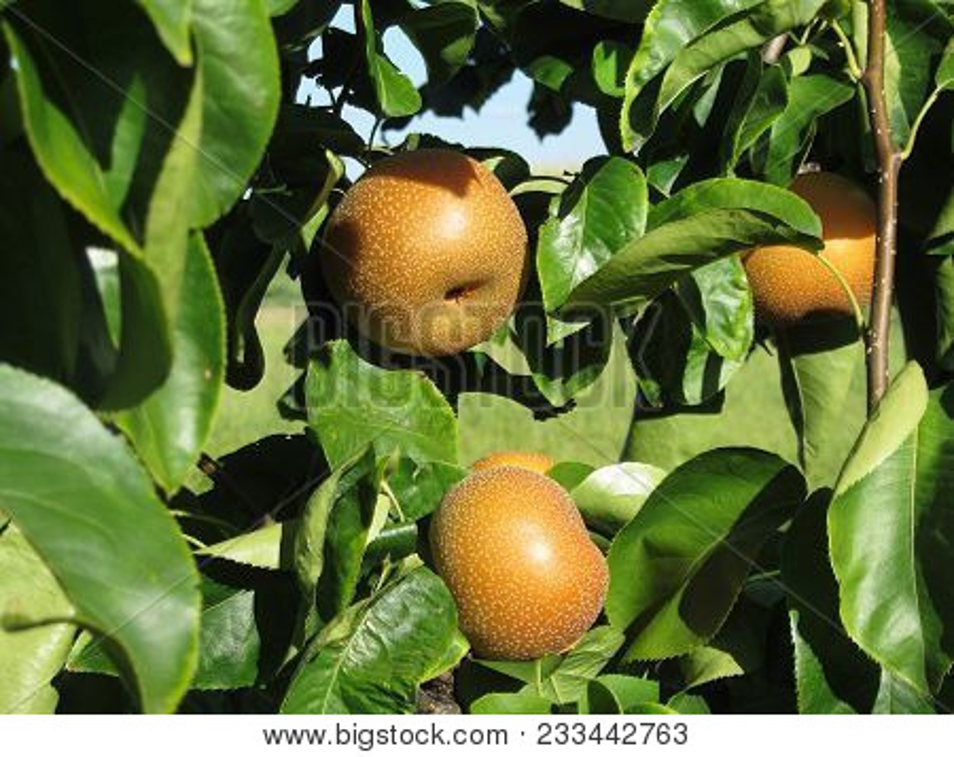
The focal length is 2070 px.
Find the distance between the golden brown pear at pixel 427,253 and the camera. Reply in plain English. The golden brown pear at pixel 427,253 lies at roughly 808 millimeters from the camera.
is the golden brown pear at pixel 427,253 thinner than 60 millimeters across Nope
